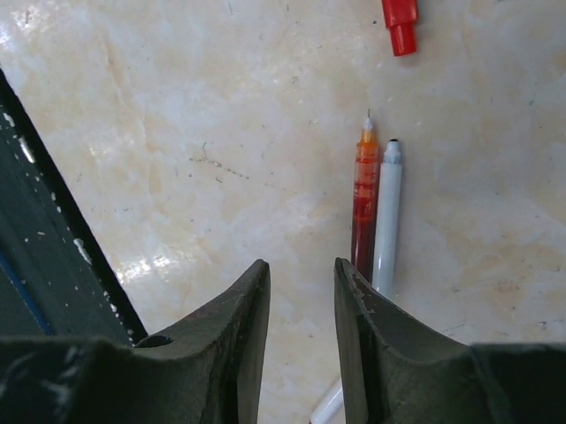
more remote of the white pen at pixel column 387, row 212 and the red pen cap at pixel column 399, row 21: white pen
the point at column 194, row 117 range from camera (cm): 18.7
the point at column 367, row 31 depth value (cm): 15.1
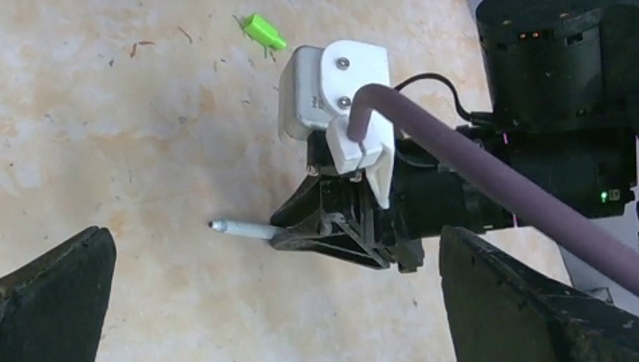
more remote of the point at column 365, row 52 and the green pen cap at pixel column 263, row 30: green pen cap at pixel column 263, row 30
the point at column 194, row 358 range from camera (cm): 33.7
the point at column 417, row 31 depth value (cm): 61.3
